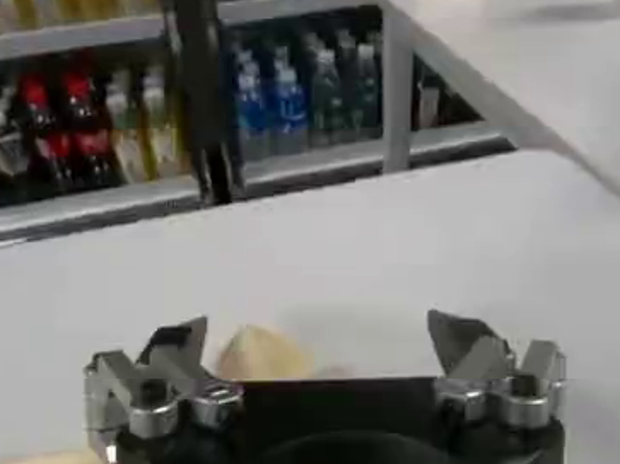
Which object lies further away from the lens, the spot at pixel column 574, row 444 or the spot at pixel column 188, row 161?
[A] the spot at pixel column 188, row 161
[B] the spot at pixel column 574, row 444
A
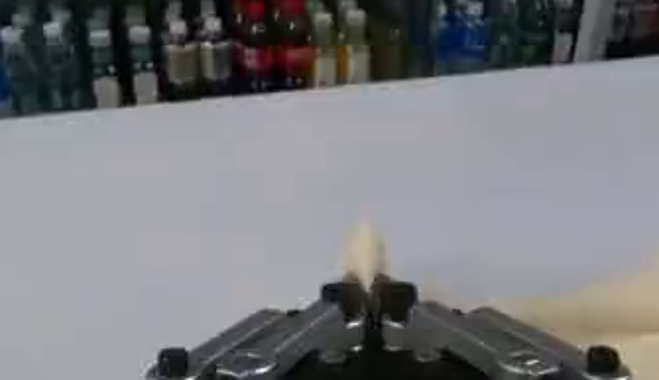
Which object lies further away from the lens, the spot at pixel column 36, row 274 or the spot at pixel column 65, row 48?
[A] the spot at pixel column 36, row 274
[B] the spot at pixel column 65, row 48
B
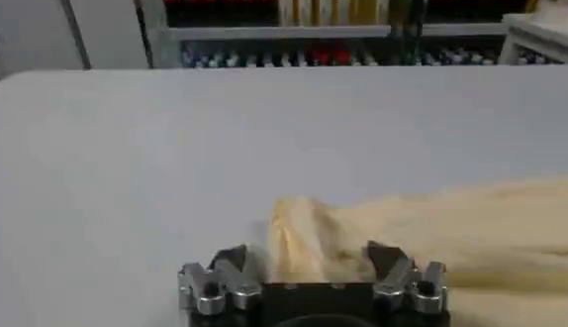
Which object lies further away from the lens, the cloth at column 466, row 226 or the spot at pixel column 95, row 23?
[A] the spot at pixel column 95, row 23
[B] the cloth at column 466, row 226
A
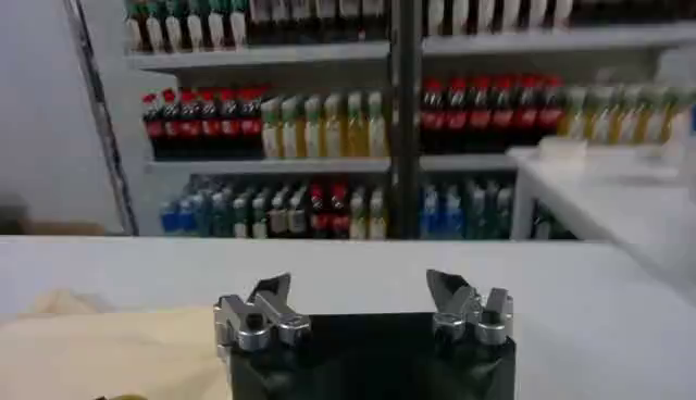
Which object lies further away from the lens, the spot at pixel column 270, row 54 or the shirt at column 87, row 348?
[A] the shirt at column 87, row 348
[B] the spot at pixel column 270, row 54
B
